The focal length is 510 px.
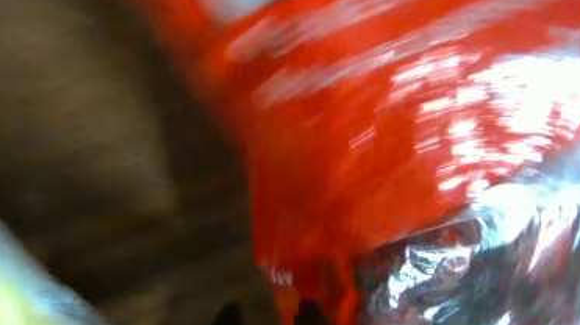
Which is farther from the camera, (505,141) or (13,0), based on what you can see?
(505,141)

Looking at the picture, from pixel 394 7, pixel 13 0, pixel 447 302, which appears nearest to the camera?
pixel 13 0

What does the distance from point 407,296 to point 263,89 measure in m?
0.06

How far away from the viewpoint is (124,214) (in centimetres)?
10.4

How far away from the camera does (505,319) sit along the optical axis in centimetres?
13.8

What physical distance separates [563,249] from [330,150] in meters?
0.07

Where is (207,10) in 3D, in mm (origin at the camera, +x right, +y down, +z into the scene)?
(-16, -29, 97)

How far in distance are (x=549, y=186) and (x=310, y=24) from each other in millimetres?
76

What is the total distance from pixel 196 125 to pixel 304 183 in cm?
2.7

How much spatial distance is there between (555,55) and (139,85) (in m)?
0.10

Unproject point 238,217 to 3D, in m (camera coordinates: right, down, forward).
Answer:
(-0.011, 0.012, 0.112)

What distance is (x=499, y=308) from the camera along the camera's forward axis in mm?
136

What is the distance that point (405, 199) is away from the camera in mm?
119

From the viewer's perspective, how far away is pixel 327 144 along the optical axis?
0.11m

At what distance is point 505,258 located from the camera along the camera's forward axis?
0.13m

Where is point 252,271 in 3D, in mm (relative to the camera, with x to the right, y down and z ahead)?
(-9, 25, 118)

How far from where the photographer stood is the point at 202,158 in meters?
0.10

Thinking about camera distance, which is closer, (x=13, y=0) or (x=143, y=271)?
(x=13, y=0)

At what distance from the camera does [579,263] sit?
5.57 inches

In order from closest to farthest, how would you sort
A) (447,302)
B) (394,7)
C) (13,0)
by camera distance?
1. (13,0)
2. (394,7)
3. (447,302)

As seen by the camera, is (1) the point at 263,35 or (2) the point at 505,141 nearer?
(1) the point at 263,35

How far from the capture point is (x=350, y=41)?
10.6cm

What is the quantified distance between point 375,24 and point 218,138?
0.04 metres
